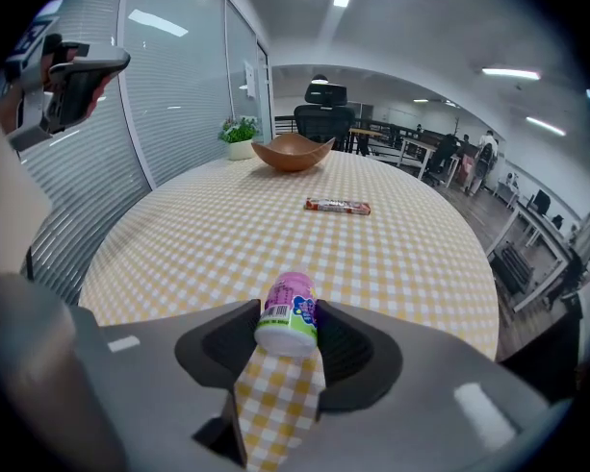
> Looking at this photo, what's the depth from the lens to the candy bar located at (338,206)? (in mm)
I'd estimate 249 mm.
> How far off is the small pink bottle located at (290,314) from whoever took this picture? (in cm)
Its depth is about 8.7 cm.
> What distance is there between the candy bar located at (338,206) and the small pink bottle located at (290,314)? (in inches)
My estimate is 8.2 in.
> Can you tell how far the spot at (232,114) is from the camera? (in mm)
The depth is 1080 mm.
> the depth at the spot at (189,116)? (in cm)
61.2 cm from the camera.
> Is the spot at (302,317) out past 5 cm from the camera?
yes
